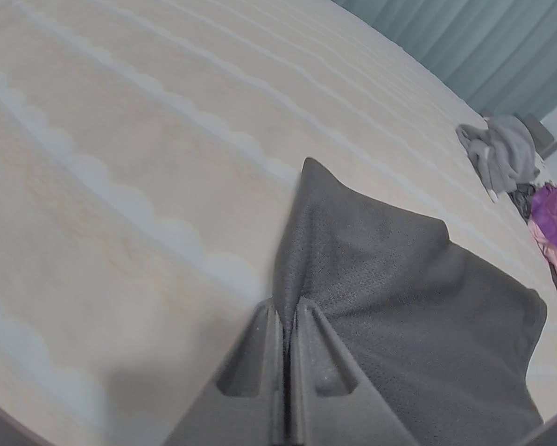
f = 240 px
<question>So how far away from us is point (440, 13) in this picture?</question>
<answer>It's 84.7 cm away.</answer>
<question>Tell me the distance from the camera to point (387, 187).</question>
<answer>20.1 cm, roughly.</answer>
<question>For this image, is the camera closer to point (137, 352) or not, when compared with point (292, 72)?</question>
<answer>Yes</answer>
